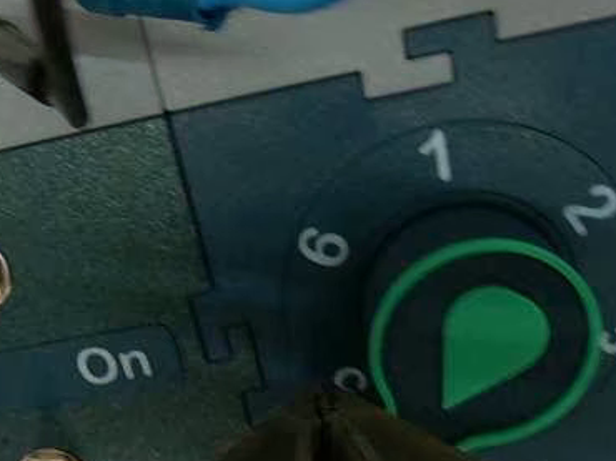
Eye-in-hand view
width of the green teardrop-shaped knob in scene ... 1.9 centimeters
camera depth of the green teardrop-shaped knob ... 12.6 centimeters
